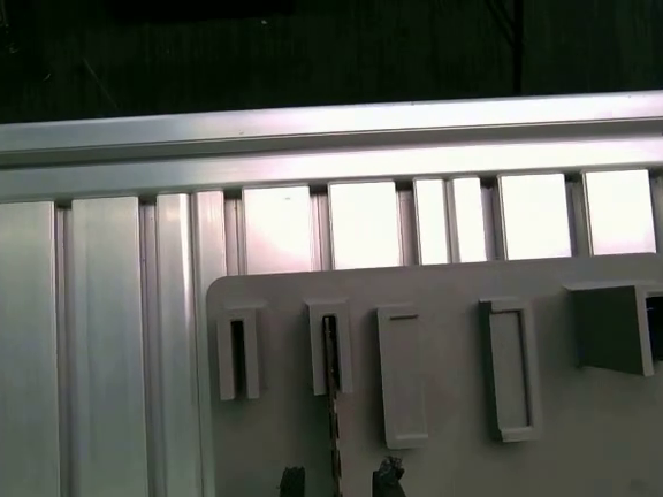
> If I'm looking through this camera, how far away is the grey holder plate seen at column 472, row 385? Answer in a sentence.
The camera depth at the grey holder plate seen at column 472, row 385 is 19.7 centimeters.
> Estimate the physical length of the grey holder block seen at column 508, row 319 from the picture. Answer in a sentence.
The estimate for the length of the grey holder block seen at column 508, row 319 is 5.8 centimeters.
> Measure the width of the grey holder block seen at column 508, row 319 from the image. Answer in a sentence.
The real-world width of the grey holder block seen at column 508, row 319 is close to 2.1 centimeters.
